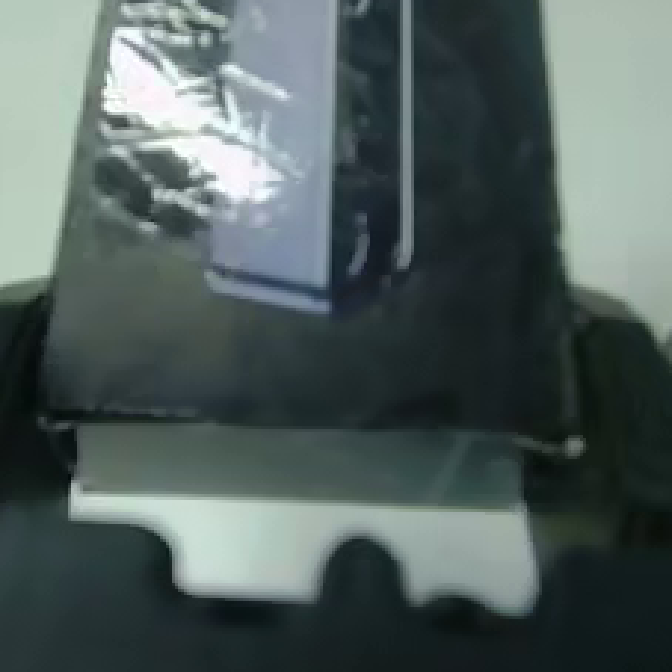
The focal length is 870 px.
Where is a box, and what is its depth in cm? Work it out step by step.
Position in the image: (315, 229)
Opposite edges: (88, 99), (549, 120)
Span in pixels = √((549 - 88)² + (120 - 99)²) = 461 px
Real span ≈ 5.3 cm
Distance = focal length × real span / span in pixels = 870 × 5.3 / 461 = 10.0 cm
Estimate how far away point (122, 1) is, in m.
0.106
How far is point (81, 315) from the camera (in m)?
0.090
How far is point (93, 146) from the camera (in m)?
0.098
